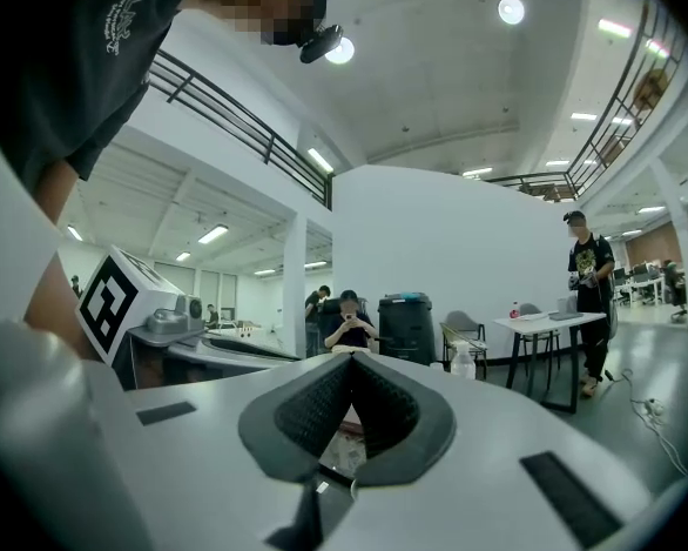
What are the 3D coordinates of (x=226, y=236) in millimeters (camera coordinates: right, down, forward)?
(-2774, -877, 3687)

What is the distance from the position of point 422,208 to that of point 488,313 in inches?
70.79

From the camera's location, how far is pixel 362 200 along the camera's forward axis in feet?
9.81

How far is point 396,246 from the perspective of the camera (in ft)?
8.60

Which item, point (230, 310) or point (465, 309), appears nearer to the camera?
point (465, 309)

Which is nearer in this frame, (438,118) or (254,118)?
(254,118)

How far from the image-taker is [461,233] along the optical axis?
219.4cm

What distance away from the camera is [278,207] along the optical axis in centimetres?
235.7

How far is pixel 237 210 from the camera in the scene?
2.73 metres

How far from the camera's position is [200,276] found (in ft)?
16.61

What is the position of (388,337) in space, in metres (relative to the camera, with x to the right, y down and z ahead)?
(0.421, 0.605, 1.642)

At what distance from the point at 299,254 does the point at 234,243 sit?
2690mm

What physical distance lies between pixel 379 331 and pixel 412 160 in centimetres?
623.2

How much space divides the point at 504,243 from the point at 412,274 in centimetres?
140.1

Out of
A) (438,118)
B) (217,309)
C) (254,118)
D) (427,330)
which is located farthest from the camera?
(217,309)

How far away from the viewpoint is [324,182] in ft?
11.32

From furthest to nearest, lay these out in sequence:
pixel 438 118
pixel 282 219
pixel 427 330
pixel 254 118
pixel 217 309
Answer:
pixel 217 309 → pixel 438 118 → pixel 282 219 → pixel 254 118 → pixel 427 330

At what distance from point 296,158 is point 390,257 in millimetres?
2576

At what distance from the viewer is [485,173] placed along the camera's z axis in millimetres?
4990

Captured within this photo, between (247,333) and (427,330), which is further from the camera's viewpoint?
(247,333)

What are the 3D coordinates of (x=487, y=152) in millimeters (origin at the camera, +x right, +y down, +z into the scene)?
(5080, -4320, 4330)

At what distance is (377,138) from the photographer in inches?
183.29

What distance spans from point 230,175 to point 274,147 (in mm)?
1319
